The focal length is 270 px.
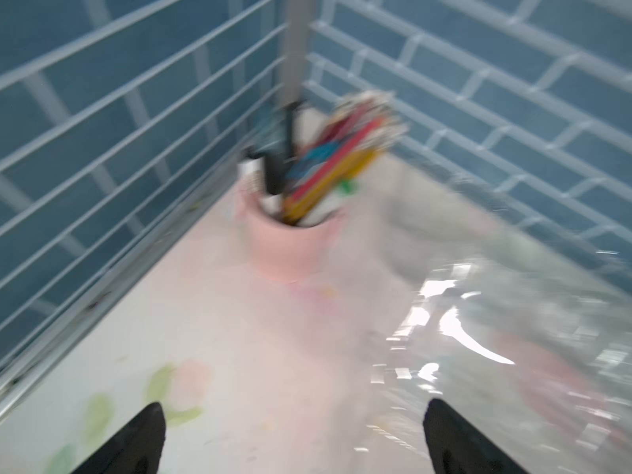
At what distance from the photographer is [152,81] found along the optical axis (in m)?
0.280

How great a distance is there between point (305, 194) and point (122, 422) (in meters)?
0.264

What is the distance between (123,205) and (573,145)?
0.580 meters

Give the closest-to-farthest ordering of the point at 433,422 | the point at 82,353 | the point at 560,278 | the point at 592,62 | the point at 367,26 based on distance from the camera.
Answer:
the point at 433,422 → the point at 82,353 → the point at 592,62 → the point at 367,26 → the point at 560,278

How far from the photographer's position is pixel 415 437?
0.912ft

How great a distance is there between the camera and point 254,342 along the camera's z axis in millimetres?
282

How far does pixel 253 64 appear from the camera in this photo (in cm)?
42.1

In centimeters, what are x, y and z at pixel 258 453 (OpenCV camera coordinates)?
(-5.6, 19.3, 23.8)

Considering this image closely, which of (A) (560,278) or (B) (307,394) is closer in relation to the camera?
(B) (307,394)

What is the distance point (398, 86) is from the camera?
0.434 m

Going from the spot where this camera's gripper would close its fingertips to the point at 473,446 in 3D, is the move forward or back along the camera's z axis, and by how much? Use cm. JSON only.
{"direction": "back", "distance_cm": 2.2}

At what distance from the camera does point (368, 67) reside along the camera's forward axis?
435 mm

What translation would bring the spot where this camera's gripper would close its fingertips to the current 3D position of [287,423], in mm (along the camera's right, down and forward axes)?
(-22, 119, 163)

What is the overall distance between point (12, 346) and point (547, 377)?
0.640m

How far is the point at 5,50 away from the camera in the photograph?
0.574ft

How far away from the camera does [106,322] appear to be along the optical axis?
25.2 cm

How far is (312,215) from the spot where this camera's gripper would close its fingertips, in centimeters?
19.8

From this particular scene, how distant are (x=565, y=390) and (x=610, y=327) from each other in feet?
0.491

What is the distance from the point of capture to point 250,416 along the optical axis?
9.84 inches

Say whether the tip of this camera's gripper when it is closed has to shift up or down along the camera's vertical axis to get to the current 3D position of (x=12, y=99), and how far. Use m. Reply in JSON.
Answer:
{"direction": "up", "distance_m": 0.153}

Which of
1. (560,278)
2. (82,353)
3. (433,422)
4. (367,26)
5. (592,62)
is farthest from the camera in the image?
(560,278)

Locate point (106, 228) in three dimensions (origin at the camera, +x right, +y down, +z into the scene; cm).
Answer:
(-25.5, -1.0, 30.4)

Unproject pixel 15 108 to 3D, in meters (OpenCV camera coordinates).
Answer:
(-0.229, -0.092, 0.189)

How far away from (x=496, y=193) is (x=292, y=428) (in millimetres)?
450

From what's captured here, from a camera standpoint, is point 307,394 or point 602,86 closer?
point 307,394

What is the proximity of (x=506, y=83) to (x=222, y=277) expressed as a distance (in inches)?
16.75
